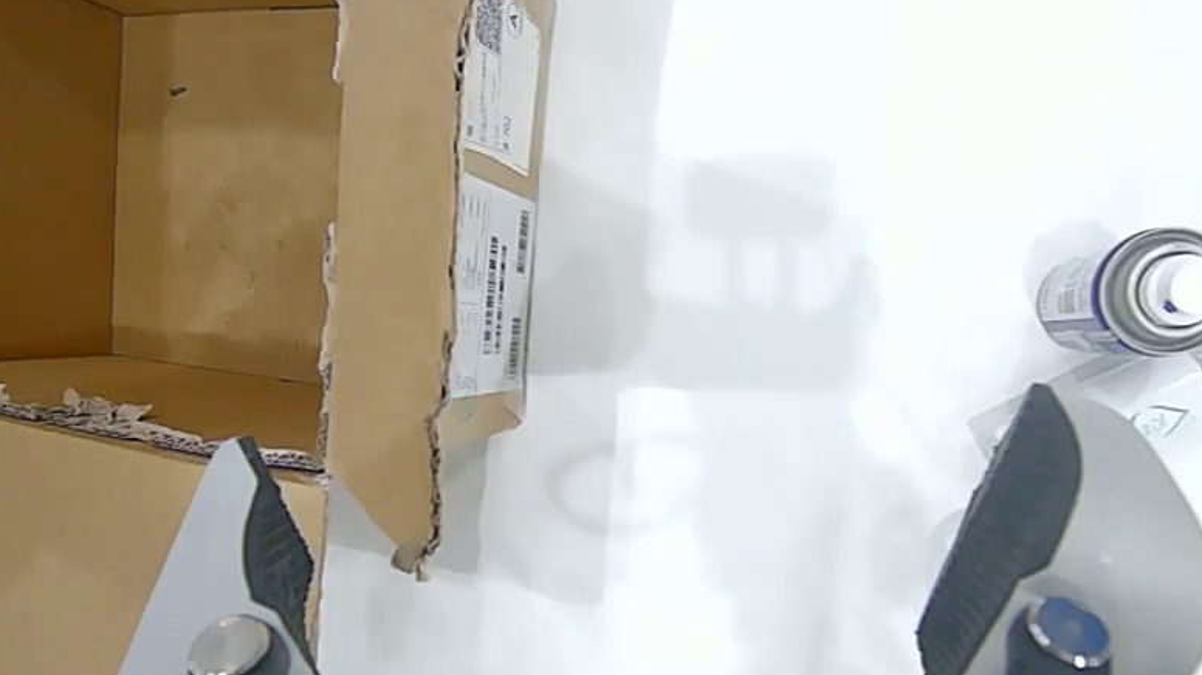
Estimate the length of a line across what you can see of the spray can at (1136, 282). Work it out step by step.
Real size ≈ 4.3 cm
Edges: (1136, 232), (1136, 356)
Apparent size = 356 − 232 = 124 px
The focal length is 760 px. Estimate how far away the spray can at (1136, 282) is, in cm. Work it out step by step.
Distance = focal length × real size / apparent size = 760 × 4.3 / 124 = 26.4 cm
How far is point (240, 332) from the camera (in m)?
0.46
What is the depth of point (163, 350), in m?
0.48
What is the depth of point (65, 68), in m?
0.44
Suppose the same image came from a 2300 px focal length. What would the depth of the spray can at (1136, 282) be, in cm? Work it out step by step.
Distance = focal length × real size / apparent size = 2300 × 4.3 / 124 = 79.8 cm
